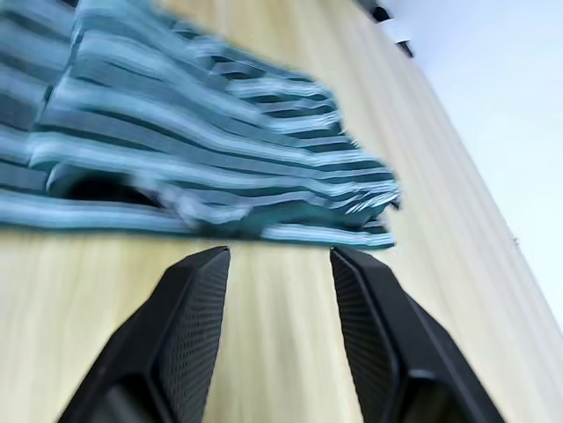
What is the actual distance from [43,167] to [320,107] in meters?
0.271

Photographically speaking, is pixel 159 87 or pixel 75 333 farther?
pixel 159 87

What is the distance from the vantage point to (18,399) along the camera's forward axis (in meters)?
0.095

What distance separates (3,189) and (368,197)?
271 millimetres

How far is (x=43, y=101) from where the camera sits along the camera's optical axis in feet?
0.457

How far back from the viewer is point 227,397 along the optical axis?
137 millimetres

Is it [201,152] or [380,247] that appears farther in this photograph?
[380,247]

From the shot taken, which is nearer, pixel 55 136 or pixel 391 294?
pixel 391 294

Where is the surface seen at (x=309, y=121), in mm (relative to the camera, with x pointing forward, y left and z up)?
(290, -30, 116)

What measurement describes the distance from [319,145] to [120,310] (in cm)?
23.2

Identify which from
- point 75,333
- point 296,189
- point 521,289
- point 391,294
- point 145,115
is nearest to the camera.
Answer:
point 391,294

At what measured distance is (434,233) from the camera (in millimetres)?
365

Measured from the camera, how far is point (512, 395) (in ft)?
1.002

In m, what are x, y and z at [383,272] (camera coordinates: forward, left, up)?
(0.072, -0.028, -0.012)

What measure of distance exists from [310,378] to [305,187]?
5.82 inches

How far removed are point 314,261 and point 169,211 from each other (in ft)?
0.369

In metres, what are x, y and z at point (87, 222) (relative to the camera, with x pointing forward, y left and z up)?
(0.131, 0.095, 0.003)

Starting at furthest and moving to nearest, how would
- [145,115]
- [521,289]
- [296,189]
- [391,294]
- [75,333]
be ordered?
[521,289]
[296,189]
[145,115]
[75,333]
[391,294]

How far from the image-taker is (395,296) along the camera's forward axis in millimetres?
65

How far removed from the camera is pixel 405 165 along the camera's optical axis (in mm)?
414

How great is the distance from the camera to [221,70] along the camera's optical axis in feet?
0.796

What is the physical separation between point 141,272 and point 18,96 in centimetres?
11.0

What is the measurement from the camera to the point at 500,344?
344 mm
